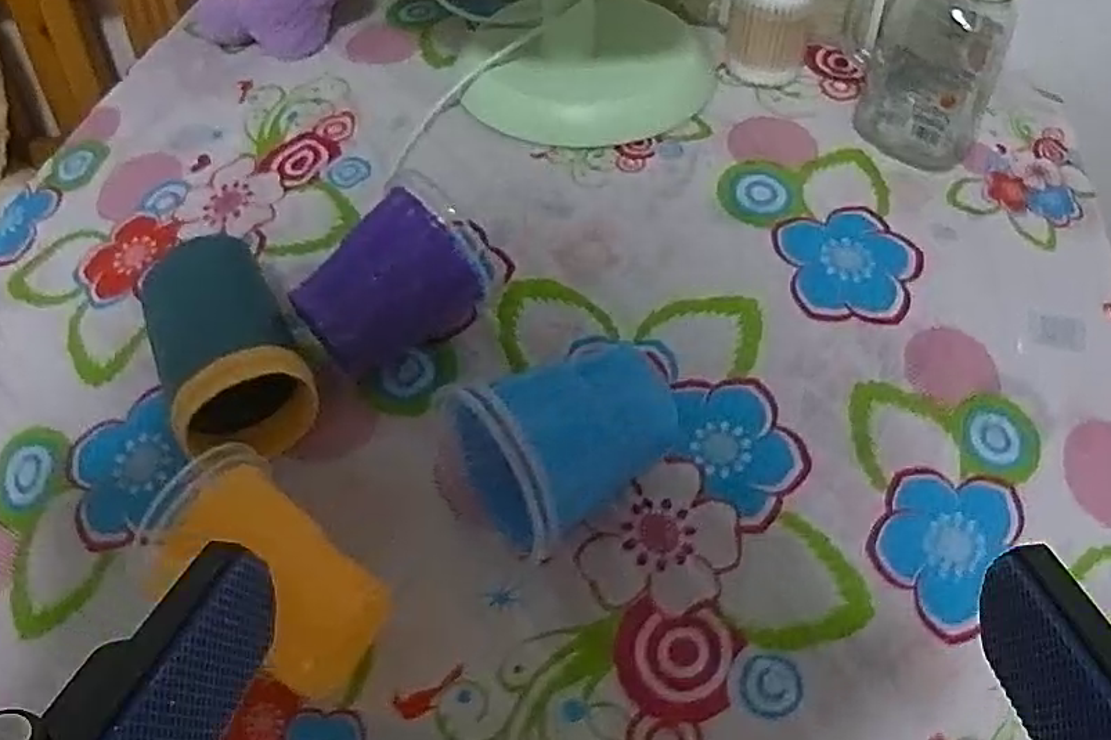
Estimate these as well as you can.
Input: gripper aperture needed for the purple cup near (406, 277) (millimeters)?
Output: About 79 mm.
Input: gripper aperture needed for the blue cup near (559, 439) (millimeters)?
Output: About 58 mm.
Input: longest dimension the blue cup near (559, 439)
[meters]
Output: About 0.092 m.
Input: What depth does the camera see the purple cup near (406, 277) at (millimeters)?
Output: About 363 mm.
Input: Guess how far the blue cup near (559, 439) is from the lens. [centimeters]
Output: About 30.2 cm.
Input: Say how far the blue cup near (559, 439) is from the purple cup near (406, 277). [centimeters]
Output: About 11.2 cm.
